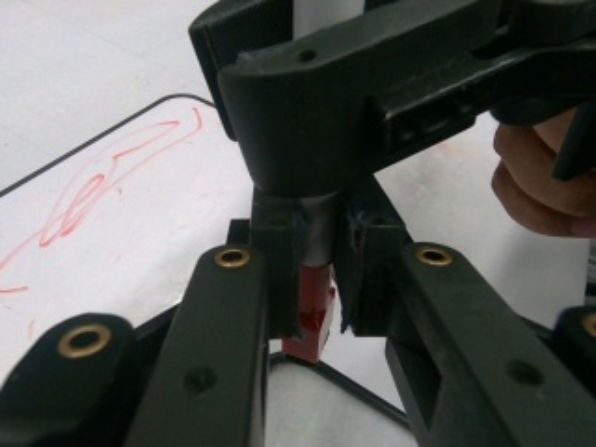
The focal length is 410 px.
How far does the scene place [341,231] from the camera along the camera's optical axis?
0.092 meters

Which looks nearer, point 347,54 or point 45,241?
point 347,54

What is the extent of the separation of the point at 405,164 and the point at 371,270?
20.6 cm

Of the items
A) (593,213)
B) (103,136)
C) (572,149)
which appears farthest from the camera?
(103,136)

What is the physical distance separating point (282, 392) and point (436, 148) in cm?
20.7

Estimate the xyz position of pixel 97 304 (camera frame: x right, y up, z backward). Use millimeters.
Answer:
(-85, -34, -169)

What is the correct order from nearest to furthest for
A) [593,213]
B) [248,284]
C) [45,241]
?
[248,284]
[593,213]
[45,241]

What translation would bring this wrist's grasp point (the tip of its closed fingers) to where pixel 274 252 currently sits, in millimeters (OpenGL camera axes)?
(-7, -10, 28)

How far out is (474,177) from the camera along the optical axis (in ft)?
0.897

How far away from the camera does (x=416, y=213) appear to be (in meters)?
0.242

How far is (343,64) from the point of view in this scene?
70mm

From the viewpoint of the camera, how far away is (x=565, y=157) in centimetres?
10.5

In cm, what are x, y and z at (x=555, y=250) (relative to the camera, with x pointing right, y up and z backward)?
(15.0, -1.6, -23.7)

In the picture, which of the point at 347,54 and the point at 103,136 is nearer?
the point at 347,54

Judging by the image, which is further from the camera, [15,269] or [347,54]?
[15,269]

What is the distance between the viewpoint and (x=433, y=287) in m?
0.067

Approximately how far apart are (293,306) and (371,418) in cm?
10.1

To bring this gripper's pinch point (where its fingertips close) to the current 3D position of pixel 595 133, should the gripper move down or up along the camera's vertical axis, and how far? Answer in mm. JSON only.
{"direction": "up", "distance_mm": 18}

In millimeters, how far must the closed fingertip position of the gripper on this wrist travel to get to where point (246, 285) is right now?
44

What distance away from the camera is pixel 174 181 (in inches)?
8.86

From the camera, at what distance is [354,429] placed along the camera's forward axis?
0.156 m

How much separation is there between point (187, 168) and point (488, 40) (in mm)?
186

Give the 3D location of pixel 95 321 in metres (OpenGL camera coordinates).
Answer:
(-0.031, -0.015, -0.061)

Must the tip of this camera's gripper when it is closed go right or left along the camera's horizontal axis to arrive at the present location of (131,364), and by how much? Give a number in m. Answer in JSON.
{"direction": "left", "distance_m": 0.026}

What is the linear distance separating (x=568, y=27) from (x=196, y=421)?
8.8 centimetres

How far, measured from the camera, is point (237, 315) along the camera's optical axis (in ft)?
0.201

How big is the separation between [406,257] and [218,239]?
0.140 metres
